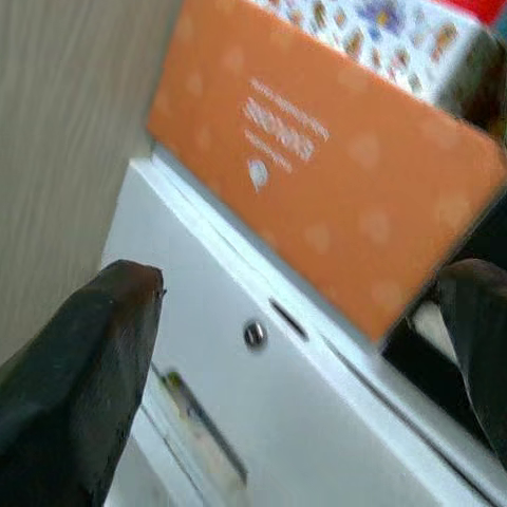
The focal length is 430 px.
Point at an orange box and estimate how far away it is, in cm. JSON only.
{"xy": [344, 201], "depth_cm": 24.9}
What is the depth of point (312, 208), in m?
0.26
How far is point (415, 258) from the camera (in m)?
0.23
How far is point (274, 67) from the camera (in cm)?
26.8
